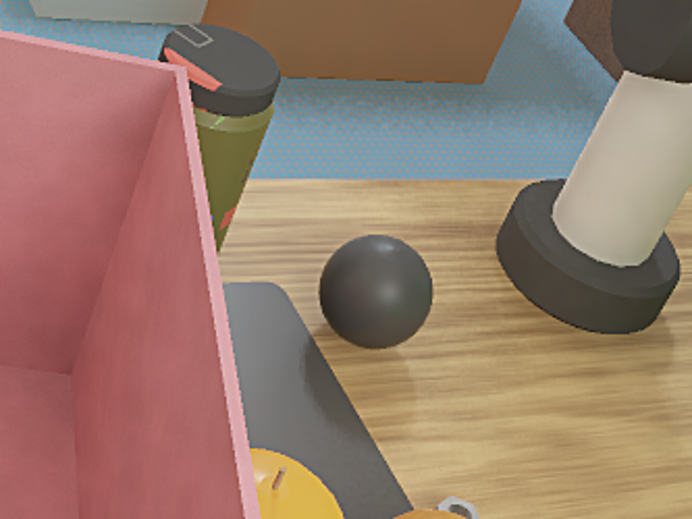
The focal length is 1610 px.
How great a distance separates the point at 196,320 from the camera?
537 mm

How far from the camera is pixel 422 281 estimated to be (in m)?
0.79

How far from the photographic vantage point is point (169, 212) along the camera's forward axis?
0.60 meters

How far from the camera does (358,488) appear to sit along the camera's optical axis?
0.73 metres

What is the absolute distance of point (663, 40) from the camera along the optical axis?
2.597ft

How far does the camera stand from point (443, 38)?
2.43 m

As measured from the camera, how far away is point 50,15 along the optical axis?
224.9 centimetres

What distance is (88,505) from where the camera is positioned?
64.5 cm

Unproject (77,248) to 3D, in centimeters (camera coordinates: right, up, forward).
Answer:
(-11.2, 0.5, 67.3)

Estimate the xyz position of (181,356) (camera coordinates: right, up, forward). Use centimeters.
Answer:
(-5.6, -3.3, 54.7)

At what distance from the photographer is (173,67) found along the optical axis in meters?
0.62

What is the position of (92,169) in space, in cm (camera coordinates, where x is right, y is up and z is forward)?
(-10.2, 3.6, 64.7)
